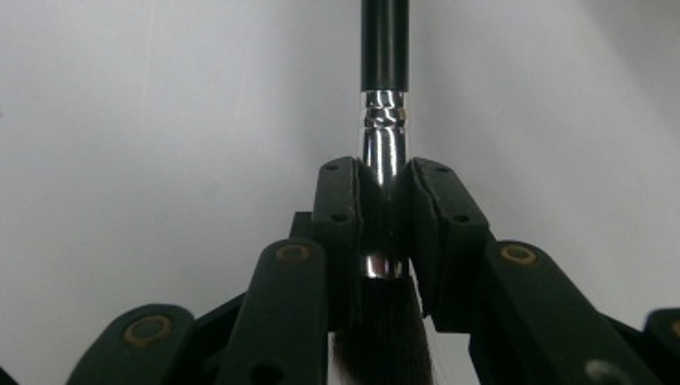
range to the black-handled brush at pixel column 382, row 63 ... 3 inches
point column 227, row 94 depth ... 5 inches
est. distance point column 247, row 13 to point column 150, row 262 ... 4 inches
